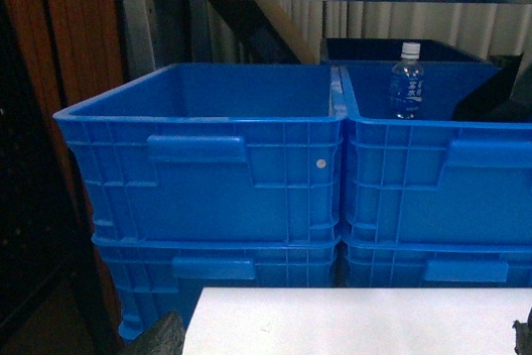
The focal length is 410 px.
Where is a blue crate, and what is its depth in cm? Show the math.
Pixel: (194, 151)
Edge pixels: (72, 151), (339, 154)
Size in pixels = sqrt((339 - 72)^2 + (154 - 151)^2) = 267 px
True size ≈ 29.3 cm
Depth = focal length * true size / size in pixels = 410 * 29.3 / 267 = 45.0 cm
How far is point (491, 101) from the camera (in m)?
0.67
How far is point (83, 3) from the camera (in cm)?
73.6
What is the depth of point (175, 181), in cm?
45.3
